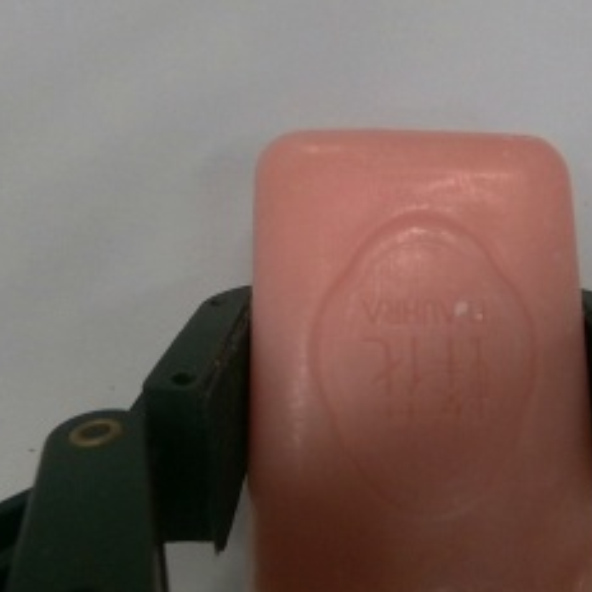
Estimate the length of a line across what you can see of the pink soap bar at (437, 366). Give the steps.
Physical size ~ 4.8 cm
Endpoints: (253, 366), (583, 366)
Size in the image = 583 - 253 = 330 px
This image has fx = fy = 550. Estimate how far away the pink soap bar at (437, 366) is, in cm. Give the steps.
Distance from the camera = focal length * physical size / size in the image = 550 * 4.8 / 330 = 8.0 cm
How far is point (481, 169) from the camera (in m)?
0.08
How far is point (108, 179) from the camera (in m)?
0.11
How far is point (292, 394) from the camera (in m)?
0.08
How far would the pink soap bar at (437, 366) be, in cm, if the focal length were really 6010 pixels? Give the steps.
Distance from the camera = focal length * physical size / size in the image = 6010 * 4.8 / 330 = 87.4 cm
